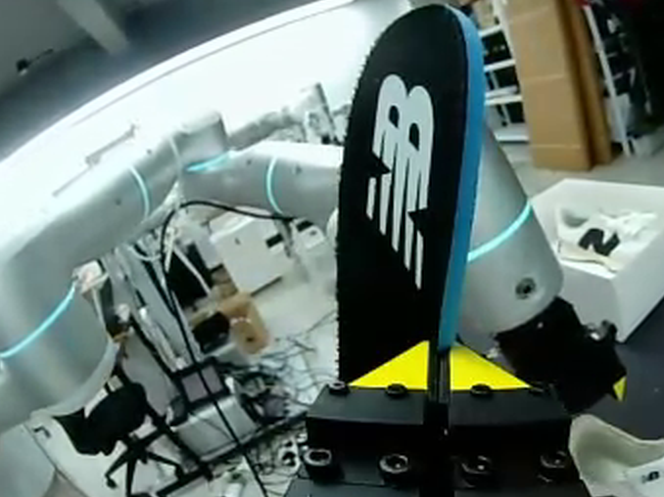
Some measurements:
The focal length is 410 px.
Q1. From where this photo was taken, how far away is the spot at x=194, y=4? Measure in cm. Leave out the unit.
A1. 411.7

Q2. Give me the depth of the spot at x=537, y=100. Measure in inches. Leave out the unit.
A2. 129.6

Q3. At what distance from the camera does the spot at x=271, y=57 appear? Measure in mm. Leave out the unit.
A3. 4513

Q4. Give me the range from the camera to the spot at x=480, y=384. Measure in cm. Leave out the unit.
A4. 8.9

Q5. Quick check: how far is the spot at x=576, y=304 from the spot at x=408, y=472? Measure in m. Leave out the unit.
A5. 0.688

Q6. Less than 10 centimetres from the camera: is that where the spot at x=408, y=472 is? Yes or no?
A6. Yes.

